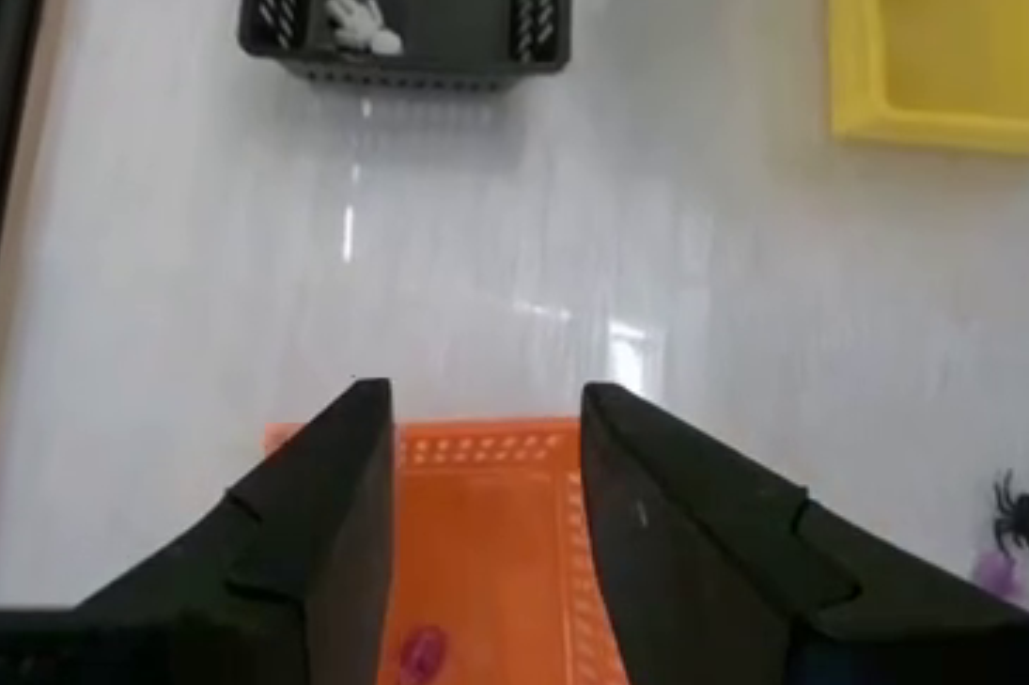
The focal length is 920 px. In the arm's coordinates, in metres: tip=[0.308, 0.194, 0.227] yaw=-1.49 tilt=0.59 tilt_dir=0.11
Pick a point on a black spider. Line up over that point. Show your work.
Black spider: pixel (1024, 511)
Where the gripper would land: (455, 465)
Offset right in the image ≈ 0.208 m
Offset up in the image ≈ -0.016 m
Image right, in the arm's axes = (cos(yaw), sin(yaw)) = (cos(-1.49), sin(-1.49)) = (0.081, -0.997)
Image up, in the arm's axes = (-sin(yaw), cos(yaw)) = (0.997, 0.081)
Move = offset right × image right + offset up × image up = 0.208 × (0.081, -0.997) + (-0.016) × (0.997, 0.081) = (0.001, -0.209) m
Target = tip + move = (0.308, 0.194) + (0.001, -0.209) = (0.309, -0.015) m
Length of the move = √(0.001² + (-0.209)²) = 0.209 m
Lined up before the move (within 0.02 m)? 0.209 ≥ 0.02, so no
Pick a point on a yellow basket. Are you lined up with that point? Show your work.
Yellow basket: pixel (1010, 29)
Where the gripper would land: (455, 465)
Offset right in the image ≈ 0.229 m
Offset up in the image ≈ 0.173 m
Image right, in the arm's axes = (cos(yaw), sin(yaw)) = (cos(-1.49), sin(-1.49)) = (0.081, -0.997)
Image up, in the arm's axes = (-sin(yaw), cos(yaw)) = (0.997, 0.081)
Move = offset right × image right + offset up × image up = 0.229 × (0.081, -0.997) + 0.173 × (0.997, 0.081) = (0.191, -0.214) m
Target = tip + move = (0.308, 0.194) + (0.191, -0.214) = (0.499, -0.020) m
Length of the move = √(0.191² + (-0.214)²) = 0.287 m
Lined up (within 0.02 m)? 0.287 ≥ 0.02, so no
